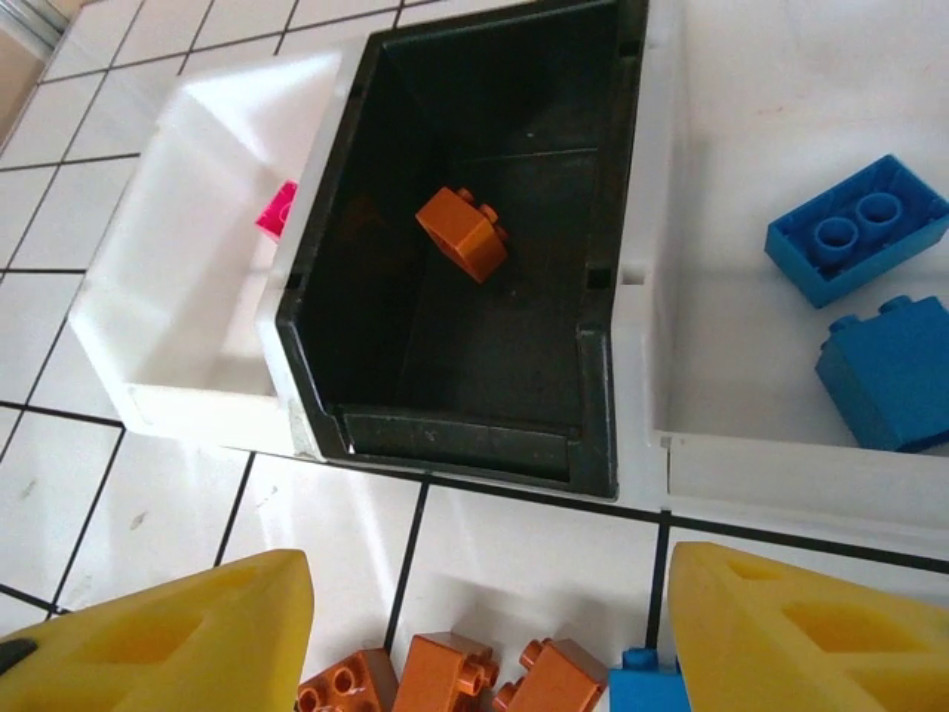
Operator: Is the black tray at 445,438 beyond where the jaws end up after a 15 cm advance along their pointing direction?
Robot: No
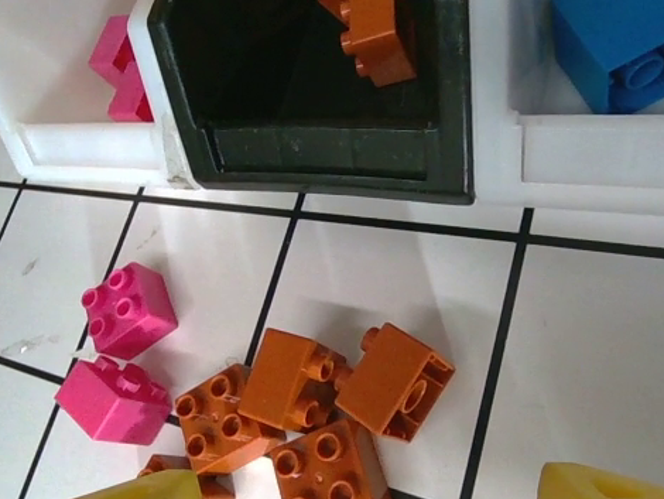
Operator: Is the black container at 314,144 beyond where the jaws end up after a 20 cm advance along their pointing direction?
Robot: No
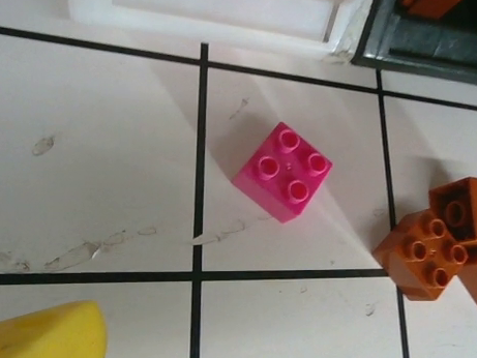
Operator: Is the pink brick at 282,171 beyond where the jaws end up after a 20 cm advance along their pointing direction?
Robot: No
